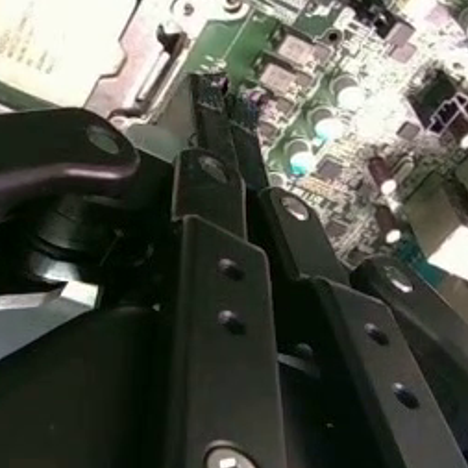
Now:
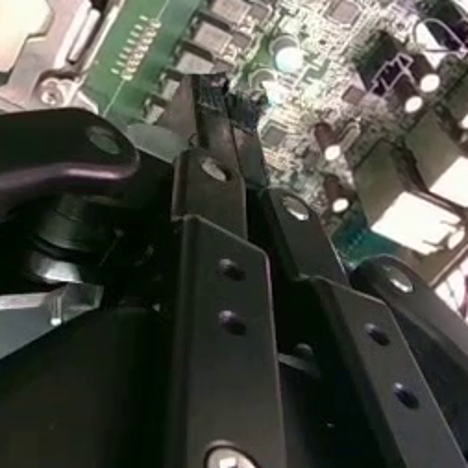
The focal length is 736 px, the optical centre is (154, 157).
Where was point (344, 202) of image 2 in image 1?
[397, 233]
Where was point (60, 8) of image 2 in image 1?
[133, 50]
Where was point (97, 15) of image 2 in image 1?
[167, 57]
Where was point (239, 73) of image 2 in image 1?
[298, 110]
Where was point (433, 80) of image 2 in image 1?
out of view
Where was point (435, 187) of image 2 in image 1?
out of view
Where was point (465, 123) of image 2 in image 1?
out of view
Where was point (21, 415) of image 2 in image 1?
on the gripper
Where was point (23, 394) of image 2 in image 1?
on the gripper
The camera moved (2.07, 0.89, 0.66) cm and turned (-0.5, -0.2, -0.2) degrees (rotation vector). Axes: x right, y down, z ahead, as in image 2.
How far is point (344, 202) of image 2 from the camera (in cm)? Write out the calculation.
Match in image 1: (397, 233)
Lens distortion: small
Without the rotation = (397, 233) rotated by (0.5, 0.2, 0.2) degrees = (399, 227)
Shift in x = 399 - 344 = 55 px
Pixels from centre = 399 - 154 = 245 px
Depth = (focal length * move right - pixels from centre * move ahead) / shift = (736 * 2.07 - 245 * 0.66) / 55 = (1523.52 - 161.7) / 55 = 1361.82 / 55 = 24.8 cm
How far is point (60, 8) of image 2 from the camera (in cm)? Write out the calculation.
Match in image 1: (133, 50)
Lens distortion: small
Without the rotation = (133, 50) rotated by (0.5, 0.2, 0.2) degrees = (136, 43)
Shift in x = 136 - 60 = 76 px
Pixels from centre = 136 - 154 = -18 px
Depth = (focal length * move right - pixels from centre * move ahead) / shift = (736 * 2.07 - (-18) * 0.66) / 76 = (1523.52 - (-11.88)) / 76 = 1535.4 / 76 = 20.2 cm
